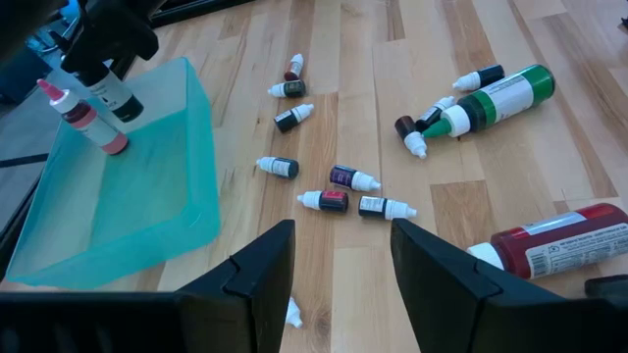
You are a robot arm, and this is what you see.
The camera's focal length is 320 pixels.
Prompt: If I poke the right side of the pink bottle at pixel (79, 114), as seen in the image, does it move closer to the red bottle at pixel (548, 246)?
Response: no

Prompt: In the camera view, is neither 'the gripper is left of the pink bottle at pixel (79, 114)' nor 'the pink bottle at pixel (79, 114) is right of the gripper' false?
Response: no

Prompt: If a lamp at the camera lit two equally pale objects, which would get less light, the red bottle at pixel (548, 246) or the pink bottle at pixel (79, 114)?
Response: the pink bottle

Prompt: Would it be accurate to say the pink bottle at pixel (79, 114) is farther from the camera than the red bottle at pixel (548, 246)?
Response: yes

